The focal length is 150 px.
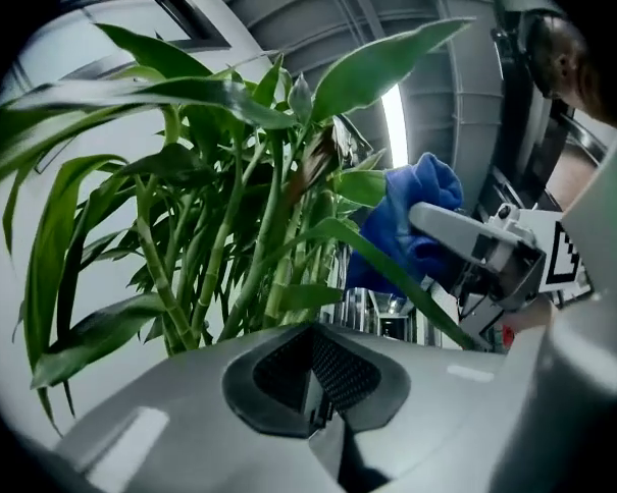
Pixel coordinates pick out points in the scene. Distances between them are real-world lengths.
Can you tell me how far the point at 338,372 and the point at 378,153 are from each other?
1.251ft

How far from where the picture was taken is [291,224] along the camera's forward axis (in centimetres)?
18.1

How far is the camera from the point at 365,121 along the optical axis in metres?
1.489

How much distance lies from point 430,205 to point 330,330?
126mm

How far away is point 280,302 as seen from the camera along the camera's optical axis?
157 mm

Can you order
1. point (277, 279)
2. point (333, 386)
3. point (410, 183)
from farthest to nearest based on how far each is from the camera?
point (277, 279) > point (410, 183) > point (333, 386)

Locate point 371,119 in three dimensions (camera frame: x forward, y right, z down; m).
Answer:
(1.453, 0.747, -1.509)

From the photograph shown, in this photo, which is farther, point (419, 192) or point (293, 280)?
point (293, 280)

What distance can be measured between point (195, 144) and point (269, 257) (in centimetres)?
30.1

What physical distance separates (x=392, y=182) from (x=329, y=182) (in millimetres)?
166

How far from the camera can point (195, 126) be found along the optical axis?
0.584 ft

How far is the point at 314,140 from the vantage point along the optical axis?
174 millimetres

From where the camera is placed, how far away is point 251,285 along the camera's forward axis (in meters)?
0.155

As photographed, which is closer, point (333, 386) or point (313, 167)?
point (333, 386)

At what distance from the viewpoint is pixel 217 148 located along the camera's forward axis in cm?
22.3

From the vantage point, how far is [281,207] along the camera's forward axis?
0.172m

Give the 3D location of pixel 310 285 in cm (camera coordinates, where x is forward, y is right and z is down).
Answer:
(16.7, 0.2, 4.3)

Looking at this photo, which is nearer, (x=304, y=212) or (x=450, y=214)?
(x=450, y=214)

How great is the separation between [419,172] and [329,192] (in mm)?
193

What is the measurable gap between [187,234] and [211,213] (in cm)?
5.0

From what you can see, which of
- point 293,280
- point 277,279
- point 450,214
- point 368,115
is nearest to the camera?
point 450,214

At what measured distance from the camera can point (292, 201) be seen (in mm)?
172

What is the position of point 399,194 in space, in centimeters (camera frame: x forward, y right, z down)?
(12.7, 8.4, -4.9)
